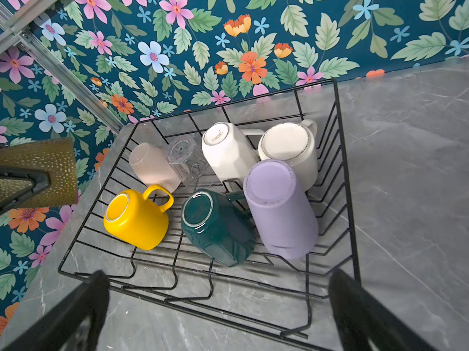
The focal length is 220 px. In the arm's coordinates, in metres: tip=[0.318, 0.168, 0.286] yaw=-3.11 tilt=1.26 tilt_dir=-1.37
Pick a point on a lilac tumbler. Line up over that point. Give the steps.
Lilac tumbler: at (279, 206)
Going straight down, the gripper lands at: (305, 340)
Error right in the picture ≈ 0.016 m, ignoring height (the point only appears left of the landing spot because of the viewpoint)
Error up in the picture ≈ 0.097 m
Picture right, in the arm's axes = (cos(yaw), sin(yaw)) = (cos(-3.11), sin(-3.11)) = (-1.000, -0.032)
Picture up, in the arm's axes = (-sin(yaw), cos(yaw)) = (0.032, -1.000)
Move = error right × picture right + error up × picture up = 0.016 × (-1.000, -0.032) + 0.097 × (0.032, -1.000) = (-0.013, -0.098) m
Goal = tip + move = (0.318, 0.168) + (-0.013, -0.098) = (0.305, 0.070) m
Distance to move = √((-0.013)² + (-0.098)²) = 0.099 m
Lined up before the move (within 0.02 m)? 0.099 ≥ 0.02, so no
